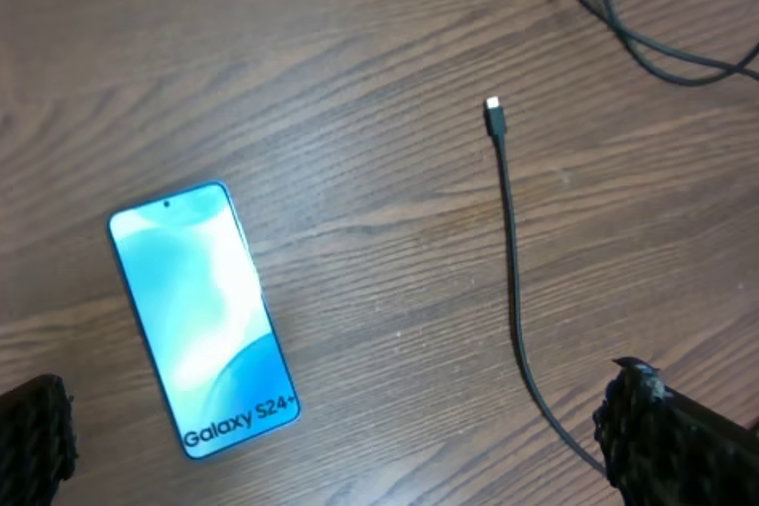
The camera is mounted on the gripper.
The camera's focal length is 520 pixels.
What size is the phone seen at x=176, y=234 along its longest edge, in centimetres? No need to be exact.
That's around 16 centimetres.
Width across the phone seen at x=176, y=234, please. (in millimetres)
I'd put it at 75 millimetres.
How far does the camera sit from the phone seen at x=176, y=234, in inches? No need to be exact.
The depth is 13 inches.
